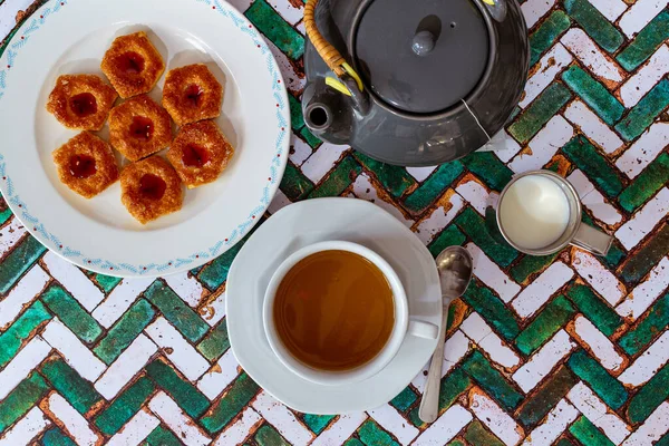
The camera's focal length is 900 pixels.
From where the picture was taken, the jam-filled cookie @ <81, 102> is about 64.5 centimetres away.
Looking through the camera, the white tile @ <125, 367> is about 65.8 centimetres away.
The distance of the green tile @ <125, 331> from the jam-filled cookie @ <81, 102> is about 16.9 centimetres.
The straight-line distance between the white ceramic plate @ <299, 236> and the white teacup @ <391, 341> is 9.7 centimetres.
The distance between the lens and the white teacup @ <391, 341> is 60.0 centimetres.
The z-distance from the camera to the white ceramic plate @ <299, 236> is 62.7 centimetres.
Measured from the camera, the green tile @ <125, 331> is 65.6 centimetres away.
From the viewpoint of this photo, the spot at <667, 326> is 65.4 centimetres away.
